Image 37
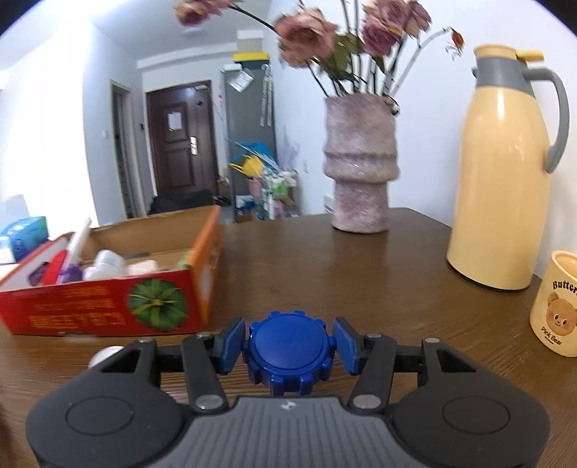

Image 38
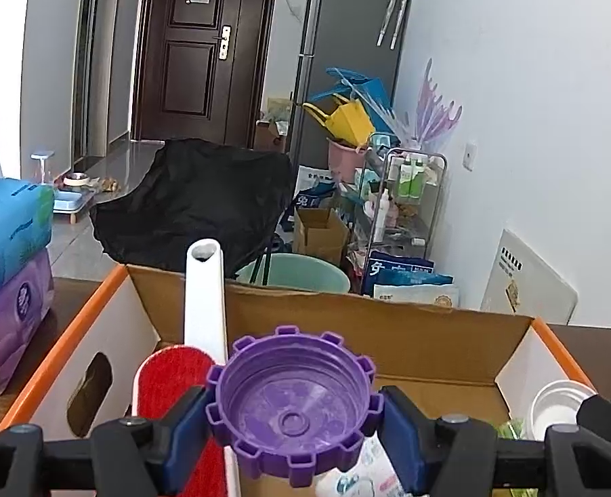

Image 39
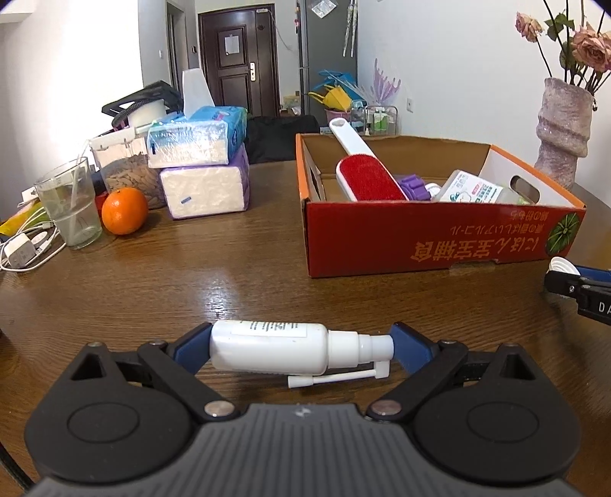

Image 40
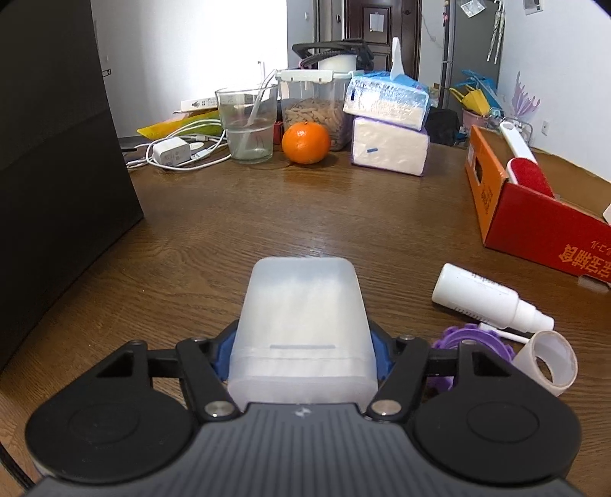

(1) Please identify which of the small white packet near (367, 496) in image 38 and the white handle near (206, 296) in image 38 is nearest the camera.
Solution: small white packet
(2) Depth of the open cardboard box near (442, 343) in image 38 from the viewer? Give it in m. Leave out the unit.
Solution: 0.382
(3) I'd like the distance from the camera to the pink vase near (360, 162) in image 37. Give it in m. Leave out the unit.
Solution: 0.393
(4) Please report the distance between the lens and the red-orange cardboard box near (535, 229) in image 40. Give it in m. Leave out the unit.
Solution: 0.194
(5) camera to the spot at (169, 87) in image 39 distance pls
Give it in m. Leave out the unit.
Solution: 0.307
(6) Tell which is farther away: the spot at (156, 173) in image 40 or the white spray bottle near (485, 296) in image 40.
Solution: spot at (156, 173) in image 40
